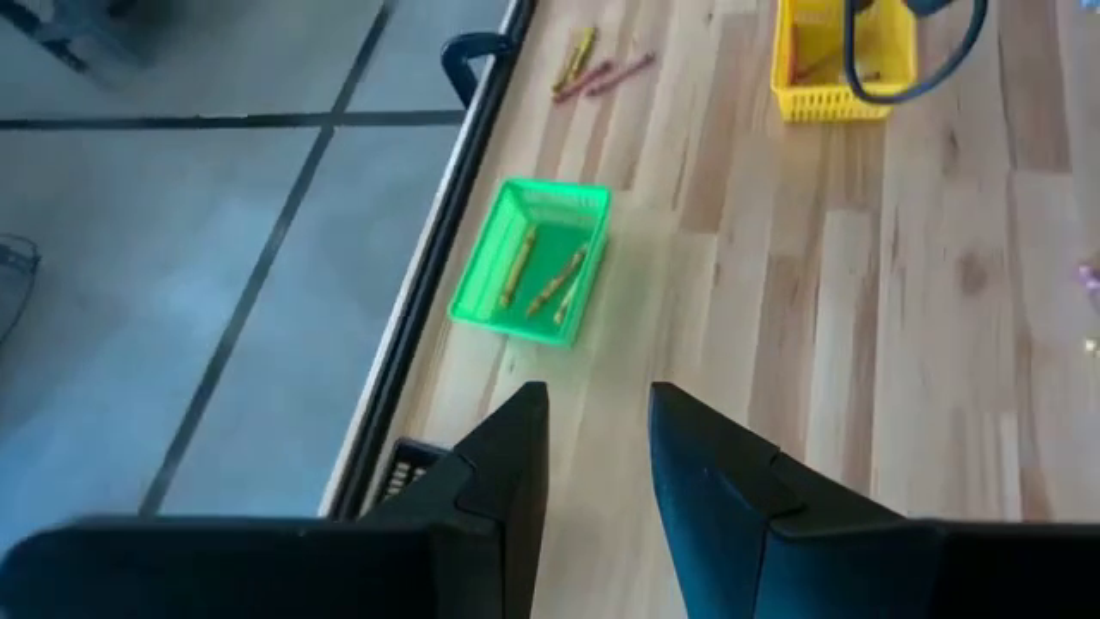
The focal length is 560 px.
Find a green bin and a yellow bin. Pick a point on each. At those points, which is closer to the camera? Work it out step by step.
Green bin: pixel (562, 208), depth ≈ 54.0 cm
Yellow bin: pixel (812, 88), depth ≈ 48.4 cm
Comparison: 48.4 < 54.0
Closer: yellow bin
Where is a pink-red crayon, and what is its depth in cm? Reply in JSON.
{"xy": [647, 59], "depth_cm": 63.0}
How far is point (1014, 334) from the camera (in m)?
0.406
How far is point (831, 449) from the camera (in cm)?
41.2
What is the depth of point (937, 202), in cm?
46.3
